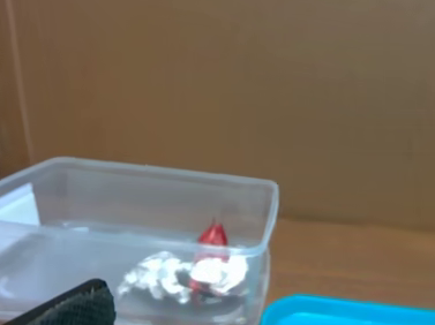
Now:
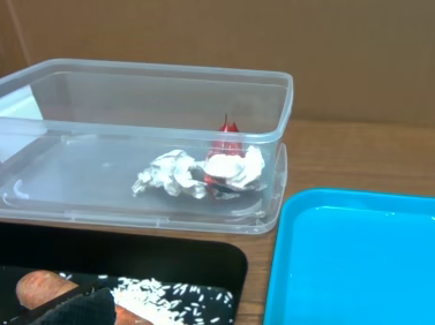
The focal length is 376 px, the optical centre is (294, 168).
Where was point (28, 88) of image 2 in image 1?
[29, 185]
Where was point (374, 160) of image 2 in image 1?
[352, 264]
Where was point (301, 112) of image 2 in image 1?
[286, 210]
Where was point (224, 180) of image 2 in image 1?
[208, 285]
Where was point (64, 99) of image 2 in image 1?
[59, 193]
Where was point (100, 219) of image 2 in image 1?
hidden
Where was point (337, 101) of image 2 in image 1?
[319, 203]
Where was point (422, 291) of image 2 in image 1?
out of view
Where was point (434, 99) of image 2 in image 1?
[408, 204]
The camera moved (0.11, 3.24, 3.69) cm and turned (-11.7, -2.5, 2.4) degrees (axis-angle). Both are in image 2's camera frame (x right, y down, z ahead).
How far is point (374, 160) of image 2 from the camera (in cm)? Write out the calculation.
Same point in image 1: (352, 264)
Lens distortion: small
Without the rotation = (352, 264) rotated by (11.7, 2.5, -2.4) degrees = (369, 183)
Disparity in y = 183 − 160 = 23 px
Pixels from centre = 183 − 168 = 15 px
Depth = (focal length × move down − pixels from centre × move ahead) ÷ disparity = (376 × 3.24 − 15 × 3.69) ÷ 23 = (1218.24 − 55.35) ÷ 23 = 1162.89 ÷ 23 = 50.6 cm
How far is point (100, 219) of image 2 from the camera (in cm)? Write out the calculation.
Same point in image 1: hidden, so can't triangulate
Depth ≈ 36.7 cm
